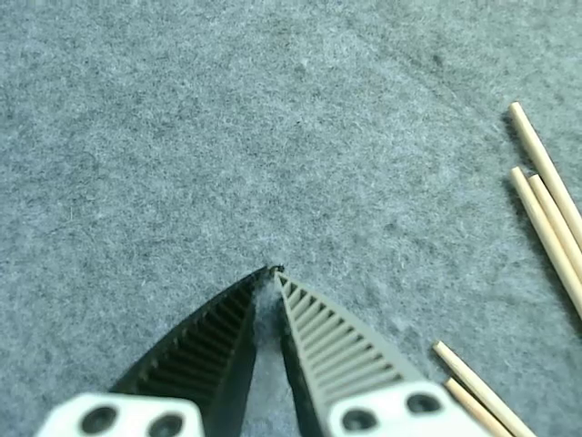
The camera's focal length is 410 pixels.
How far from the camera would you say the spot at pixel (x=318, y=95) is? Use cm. 19 cm
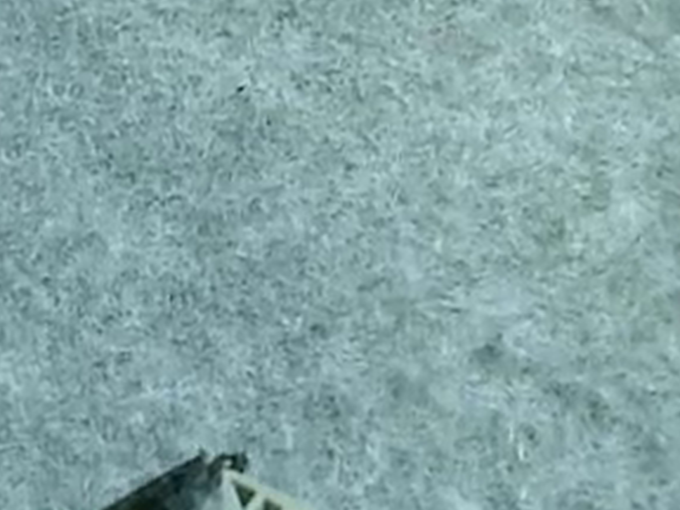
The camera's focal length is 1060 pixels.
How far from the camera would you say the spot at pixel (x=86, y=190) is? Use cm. 18 cm
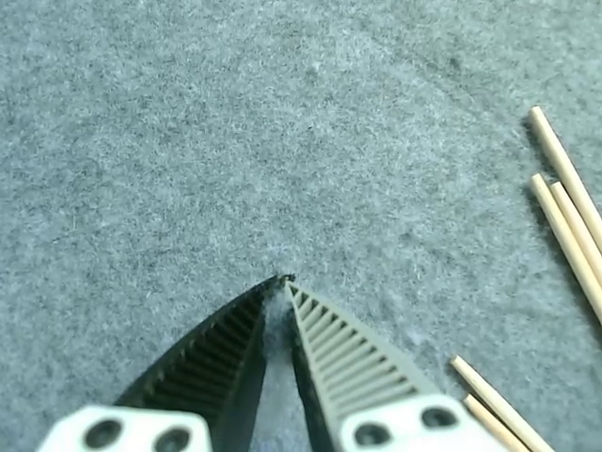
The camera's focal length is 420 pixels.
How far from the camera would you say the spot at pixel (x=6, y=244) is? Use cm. 18 cm
